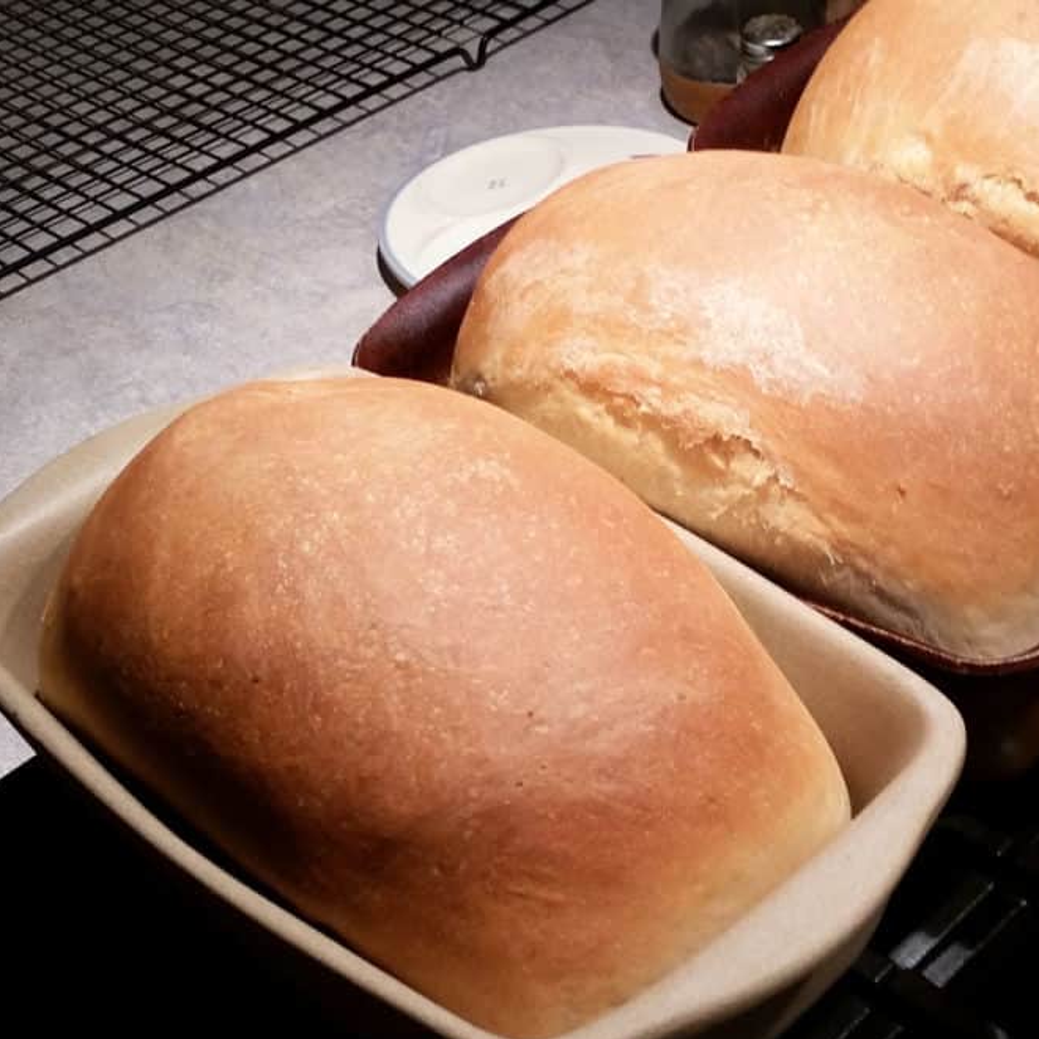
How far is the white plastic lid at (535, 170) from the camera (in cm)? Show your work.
Edges: (388, 282), (676, 137)
True span ≈ 22.6 cm
Span in the image = √((676 - 388)² + (282 - 137)²) = 322 px
Focal length ≈ 1560 px
Distance = focal length · true span / span in the image = 1560 · 22.6 / 322 = 109.5 cm
